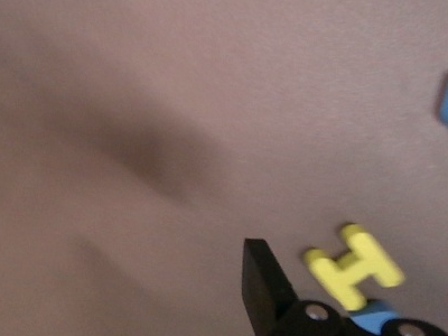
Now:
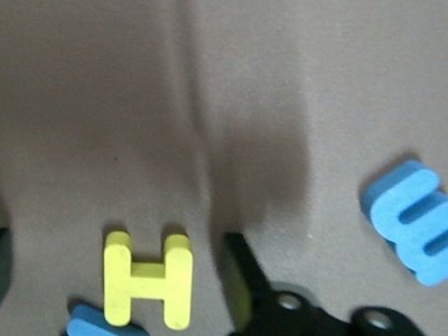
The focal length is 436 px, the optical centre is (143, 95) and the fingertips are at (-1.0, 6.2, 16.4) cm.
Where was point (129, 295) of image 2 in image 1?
[348, 284]
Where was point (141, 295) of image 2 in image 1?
[355, 279]
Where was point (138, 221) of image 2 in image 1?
[316, 235]
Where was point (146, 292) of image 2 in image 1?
[357, 276]
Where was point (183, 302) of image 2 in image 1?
[388, 266]
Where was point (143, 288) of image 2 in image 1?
[353, 274]
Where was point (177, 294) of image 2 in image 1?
[377, 263]
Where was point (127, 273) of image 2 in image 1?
[336, 272]
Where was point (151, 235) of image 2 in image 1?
[331, 238]
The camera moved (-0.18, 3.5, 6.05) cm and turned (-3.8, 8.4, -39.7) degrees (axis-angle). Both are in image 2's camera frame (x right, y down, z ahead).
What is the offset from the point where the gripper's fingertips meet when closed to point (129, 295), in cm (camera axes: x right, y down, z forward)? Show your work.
Match in image 1: (348, 284)
Lens distortion: small, but the point shifts too little to triangulate reliably
Estimated depth ≈ 14.6 cm
Right of the camera = (x − centre x) × depth ÷ focal length = (129 − 143) × 14.6 ÷ 436 = -0.5 cm
Down from the camera = (y − centre y) × depth ÷ focal length = (295 − 95) × 14.6 ÷ 436 = 6.7 cm
Offset = (right, down, depth) − fingertips = (-0.5, 6.7, 14.6) − (-1.0, 6.2, 16.4) = (0.5, 0.5, -1.8) cm
If I closed now, would that point be between the fingertips? yes
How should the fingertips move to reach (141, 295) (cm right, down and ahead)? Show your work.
Match in image 1: (355, 279)
Lens distortion: small, but the point shifts too little to triangulate reliably
Estimated depth ≈ 14.6 cm
Right of the camera = (x − centre x) × depth ÷ focal length = (141 − 143) × 14.6 ÷ 436 = -0.1 cm
Down from the camera = (y − centre y) × depth ÷ focal length = (295 − 95) × 14.6 ÷ 436 = 6.7 cm
Offset = (right, down, depth) − fingertips = (-0.1, 6.7, 14.6) − (-1.0, 6.2, 16.4) = (0.9, 0.5, -1.8) cm
If I closed now, would that point be between the fingertips? yes
